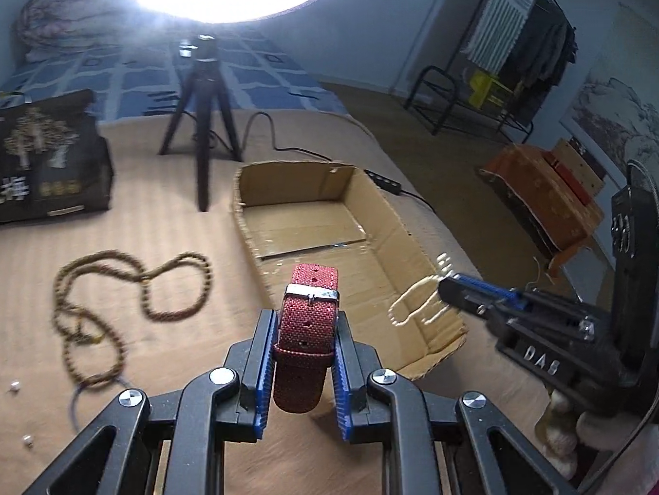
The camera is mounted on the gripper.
The physical width of the red woven watch @ (307, 320) comes out to 2 cm.
Between the red woven watch @ (307, 320) and the open cardboard box @ (397, 226), the nearer to the camera turns out to be the red woven watch.
